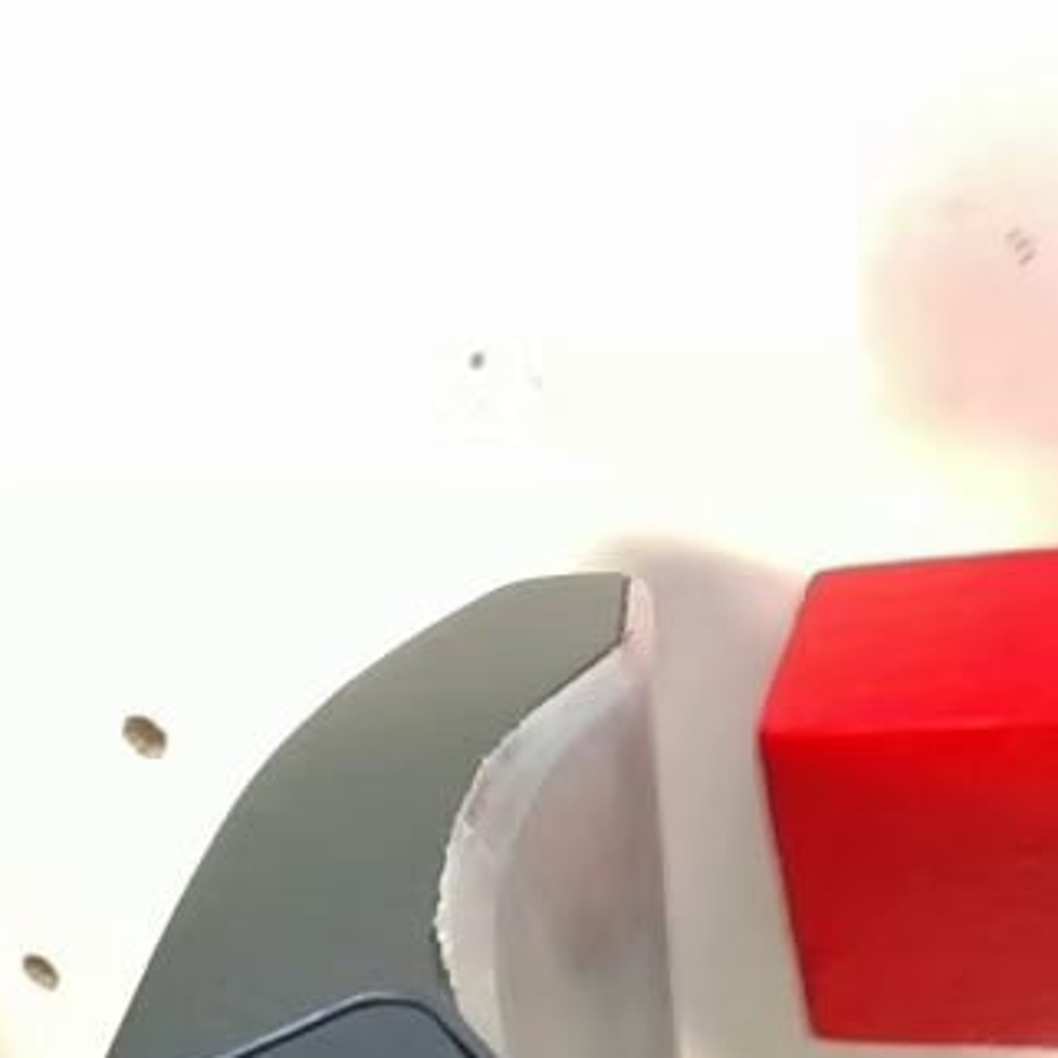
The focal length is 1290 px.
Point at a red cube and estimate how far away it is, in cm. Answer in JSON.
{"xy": [970, 731], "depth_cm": 12.0}
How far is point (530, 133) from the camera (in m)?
0.143
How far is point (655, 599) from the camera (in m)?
0.168
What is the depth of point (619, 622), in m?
0.108
